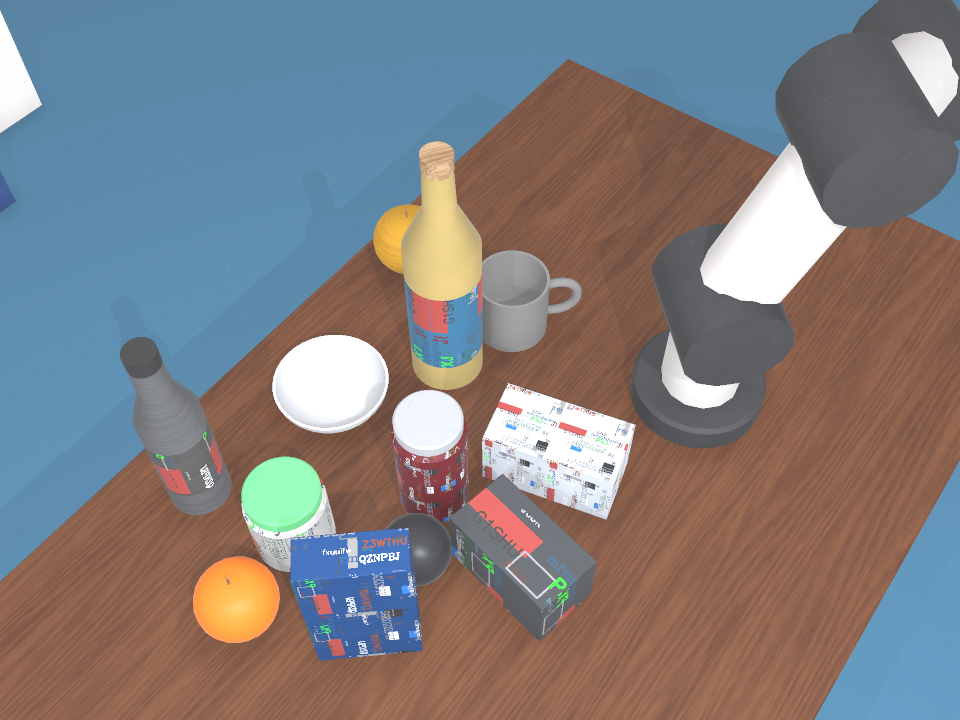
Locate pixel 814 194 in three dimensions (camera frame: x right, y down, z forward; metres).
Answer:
(0.265, -0.131, 0.829)

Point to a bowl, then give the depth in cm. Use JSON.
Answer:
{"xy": [330, 383], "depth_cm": 110.9}

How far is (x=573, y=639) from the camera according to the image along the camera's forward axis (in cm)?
94.9

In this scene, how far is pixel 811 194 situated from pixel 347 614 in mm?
504

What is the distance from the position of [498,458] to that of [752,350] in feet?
0.845

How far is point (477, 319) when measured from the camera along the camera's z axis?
1.041m

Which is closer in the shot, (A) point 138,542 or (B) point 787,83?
(B) point 787,83

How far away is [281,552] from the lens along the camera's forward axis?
3.108 ft

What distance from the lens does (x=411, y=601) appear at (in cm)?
85.0

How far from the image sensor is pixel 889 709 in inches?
64.43

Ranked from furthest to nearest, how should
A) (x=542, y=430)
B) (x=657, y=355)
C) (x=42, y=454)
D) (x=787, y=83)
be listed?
(x=42, y=454)
(x=657, y=355)
(x=542, y=430)
(x=787, y=83)

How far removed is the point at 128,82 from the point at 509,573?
2017 mm

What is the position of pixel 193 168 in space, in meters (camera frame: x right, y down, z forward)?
(-0.641, -0.429, 2.343)

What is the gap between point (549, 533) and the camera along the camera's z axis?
929 mm

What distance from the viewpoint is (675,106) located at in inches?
96.62

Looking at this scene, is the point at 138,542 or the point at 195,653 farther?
the point at 138,542

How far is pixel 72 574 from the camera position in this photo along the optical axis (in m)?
0.988

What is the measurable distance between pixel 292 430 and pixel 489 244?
0.327 m
